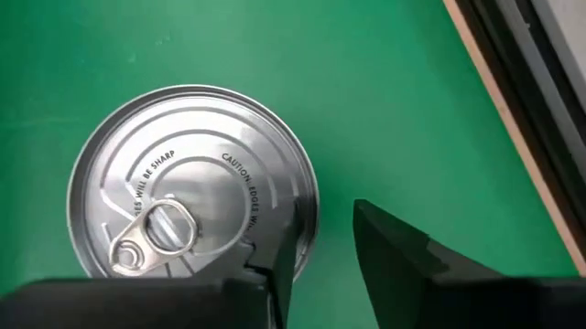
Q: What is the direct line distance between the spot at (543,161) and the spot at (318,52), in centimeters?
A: 10.6 centimeters
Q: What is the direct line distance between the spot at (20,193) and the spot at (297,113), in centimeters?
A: 11.4 centimeters
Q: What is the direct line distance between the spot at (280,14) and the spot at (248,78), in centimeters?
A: 2.8 centimeters
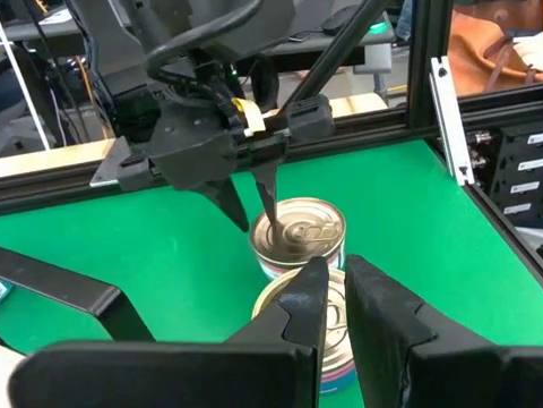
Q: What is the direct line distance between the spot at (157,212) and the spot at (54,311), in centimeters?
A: 14.4 centimeters
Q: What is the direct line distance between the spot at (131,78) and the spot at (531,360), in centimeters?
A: 44.2 centimeters
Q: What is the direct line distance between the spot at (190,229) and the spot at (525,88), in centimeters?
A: 49.1 centimeters
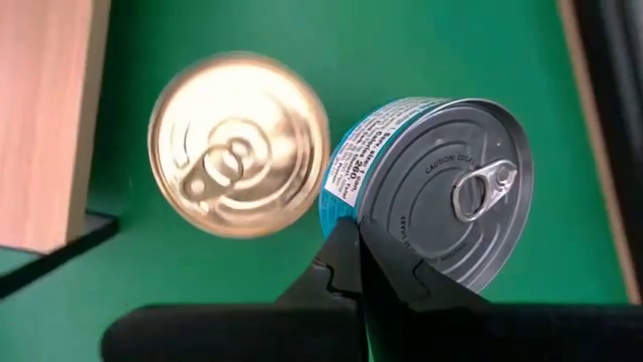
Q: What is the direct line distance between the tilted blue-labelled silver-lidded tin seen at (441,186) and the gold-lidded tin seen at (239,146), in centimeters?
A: 9.3 centimeters
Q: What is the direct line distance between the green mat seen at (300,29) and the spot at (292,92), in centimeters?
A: 6.0 centimeters
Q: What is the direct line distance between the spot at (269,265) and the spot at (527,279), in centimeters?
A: 18.1 centimeters
